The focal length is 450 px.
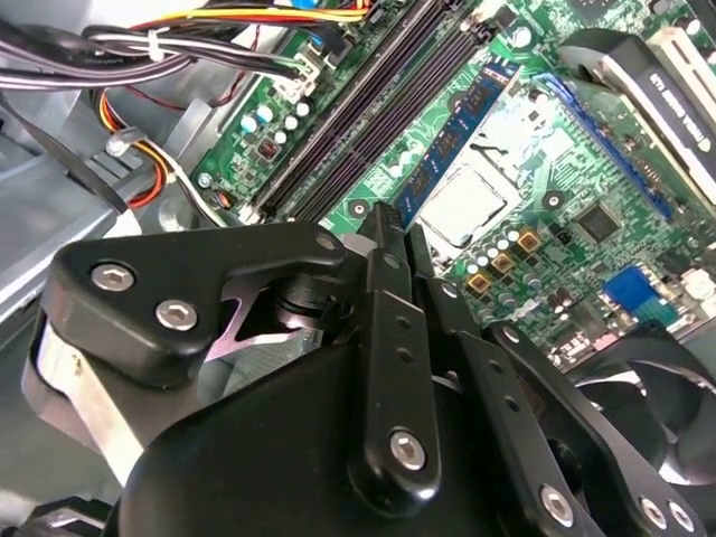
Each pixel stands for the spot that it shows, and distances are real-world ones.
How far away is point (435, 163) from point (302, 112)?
0.263 ft

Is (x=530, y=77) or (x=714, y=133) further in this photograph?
(x=530, y=77)

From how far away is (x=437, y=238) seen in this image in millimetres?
251

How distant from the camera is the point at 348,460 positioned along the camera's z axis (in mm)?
66

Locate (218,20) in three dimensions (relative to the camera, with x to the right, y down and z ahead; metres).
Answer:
(-0.049, -0.087, 0.157)

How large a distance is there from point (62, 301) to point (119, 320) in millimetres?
10

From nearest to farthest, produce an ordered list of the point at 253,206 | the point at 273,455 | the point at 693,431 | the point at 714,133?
the point at 273,455
the point at 714,133
the point at 693,431
the point at 253,206

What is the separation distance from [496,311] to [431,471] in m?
0.230

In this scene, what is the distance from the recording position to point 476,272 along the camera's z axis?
0.850 feet

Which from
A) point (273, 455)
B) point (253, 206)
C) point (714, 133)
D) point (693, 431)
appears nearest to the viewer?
point (273, 455)

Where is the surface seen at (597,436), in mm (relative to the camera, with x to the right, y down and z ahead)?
(52, 37, 95)

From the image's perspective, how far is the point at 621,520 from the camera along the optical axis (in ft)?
0.259

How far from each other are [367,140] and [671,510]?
18.7cm

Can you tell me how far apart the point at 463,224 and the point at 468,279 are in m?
0.039

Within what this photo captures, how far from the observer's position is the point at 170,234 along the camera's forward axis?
9.0 cm

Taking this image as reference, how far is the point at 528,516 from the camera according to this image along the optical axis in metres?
0.063

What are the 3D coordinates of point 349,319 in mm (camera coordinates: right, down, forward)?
(-2, 13, 109)

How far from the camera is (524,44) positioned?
0.203 m

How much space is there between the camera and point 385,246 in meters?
0.137

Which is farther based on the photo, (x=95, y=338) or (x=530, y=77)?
(x=530, y=77)

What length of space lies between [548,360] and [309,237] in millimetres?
72

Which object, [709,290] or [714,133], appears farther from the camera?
[709,290]

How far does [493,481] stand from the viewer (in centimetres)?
7.3
